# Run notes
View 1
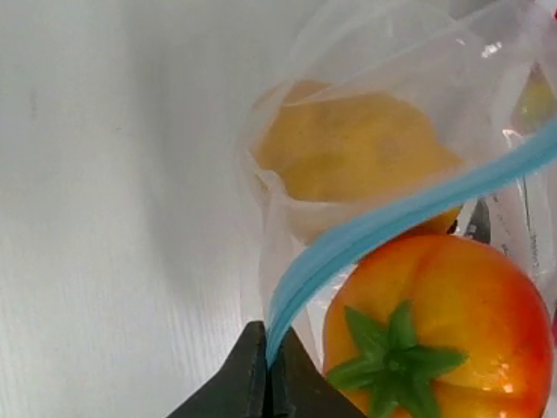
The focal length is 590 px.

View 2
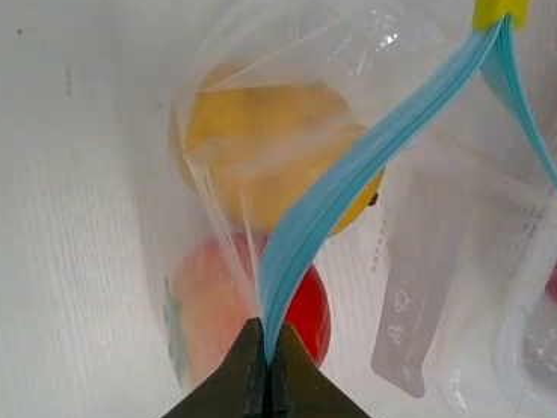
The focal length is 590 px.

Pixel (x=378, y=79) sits 32.0 centimeters from the camera.
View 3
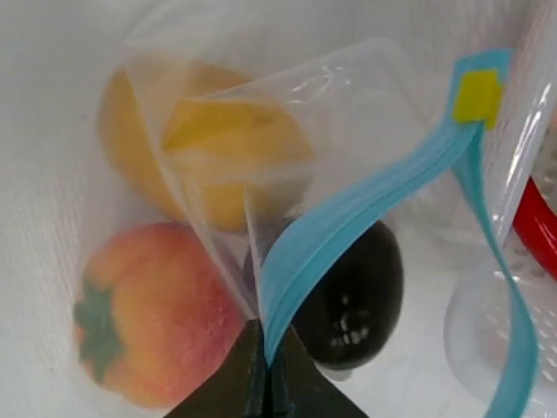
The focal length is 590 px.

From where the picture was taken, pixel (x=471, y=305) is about 23.1 centimeters away.
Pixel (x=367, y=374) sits 34.4 centimeters from the camera.
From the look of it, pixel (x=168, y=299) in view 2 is 32.9 centimeters from the camera.
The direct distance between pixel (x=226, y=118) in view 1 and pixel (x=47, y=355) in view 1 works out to 18.2 centimeters.
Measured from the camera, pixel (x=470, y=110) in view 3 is 14.6 centimeters away.
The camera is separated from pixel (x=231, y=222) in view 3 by 24.4 centimeters.
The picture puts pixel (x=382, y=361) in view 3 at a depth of 34.4 centimeters.
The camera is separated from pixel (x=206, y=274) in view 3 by 24.1 centimeters.
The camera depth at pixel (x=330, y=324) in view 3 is 20.5 centimeters.
